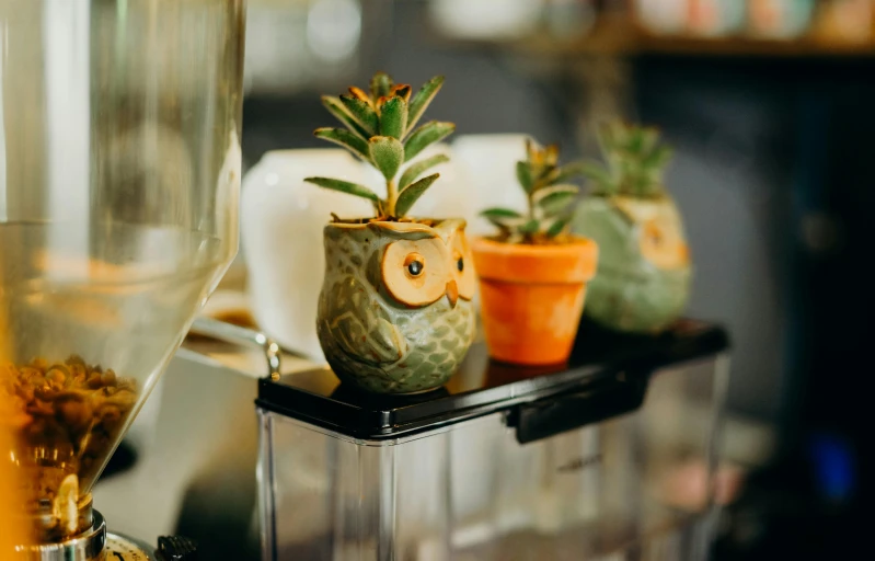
(1) Which of these is closer to the viewer: the spot at (676, 363) or the black plastic lid at pixel (499, 386)?
(A) the black plastic lid at pixel (499, 386) (B) the spot at (676, 363)
Solution: A
(2) Looking from the camera, how much further away is the spot at (235, 389) than the spot at (179, 70)?
(A) 21 centimeters (B) 12 centimeters (C) 38 centimeters (D) 68 centimeters
Solution: B
(3) Judging from the image, how far is the owl-shaped ceramic planter at pixel (395, 302) from the succulent plant at pixel (387, 140)?
(A) 4 centimeters (B) 7 centimeters
Solution: B
(4) How far from the camera would you say the succulent plant at pixel (387, 140) is?
(A) 115 centimeters (B) 62 centimeters
Solution: B
(5) Checking: how far is the owl-shaped ceramic planter at pixel (395, 302) from my camera right now?
(A) 37 centimeters (B) 104 centimeters (C) 62 centimeters
Solution: C
